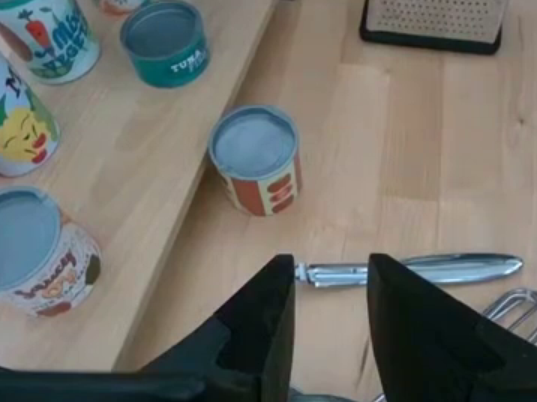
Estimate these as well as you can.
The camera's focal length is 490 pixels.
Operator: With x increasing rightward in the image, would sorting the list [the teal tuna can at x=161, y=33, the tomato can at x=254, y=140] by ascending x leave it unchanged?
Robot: yes
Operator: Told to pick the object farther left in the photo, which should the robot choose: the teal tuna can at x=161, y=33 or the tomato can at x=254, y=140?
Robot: the teal tuna can
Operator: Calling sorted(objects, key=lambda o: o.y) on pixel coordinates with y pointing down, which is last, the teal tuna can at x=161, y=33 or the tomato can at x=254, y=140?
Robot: the tomato can
